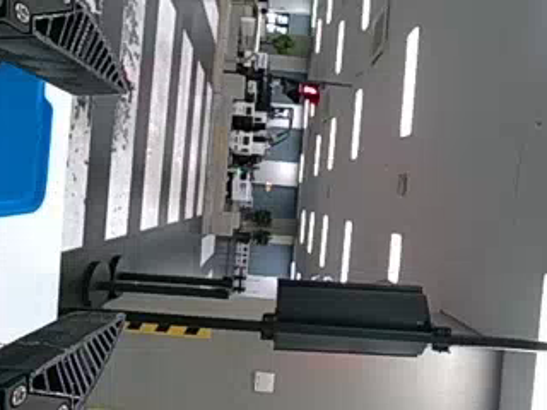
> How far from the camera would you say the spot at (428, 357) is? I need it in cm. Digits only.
235.9
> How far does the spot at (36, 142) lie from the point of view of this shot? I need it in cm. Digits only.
36.3
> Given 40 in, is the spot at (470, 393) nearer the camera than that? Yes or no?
No.
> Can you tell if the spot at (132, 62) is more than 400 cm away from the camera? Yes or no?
No.
